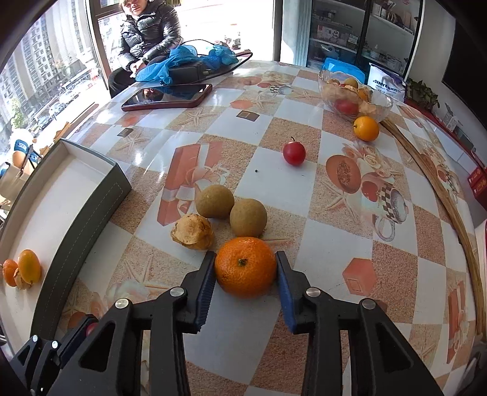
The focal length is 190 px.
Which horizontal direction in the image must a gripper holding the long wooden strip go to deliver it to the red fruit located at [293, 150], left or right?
left
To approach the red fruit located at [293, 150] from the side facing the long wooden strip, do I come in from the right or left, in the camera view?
right
